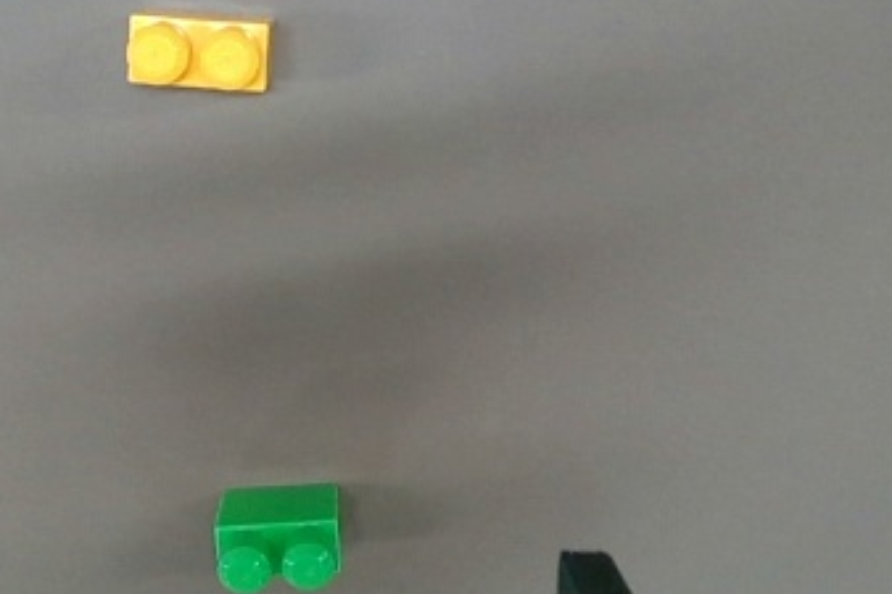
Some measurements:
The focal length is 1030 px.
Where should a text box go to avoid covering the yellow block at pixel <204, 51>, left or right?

right

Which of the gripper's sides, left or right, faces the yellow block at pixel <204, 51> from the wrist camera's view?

left

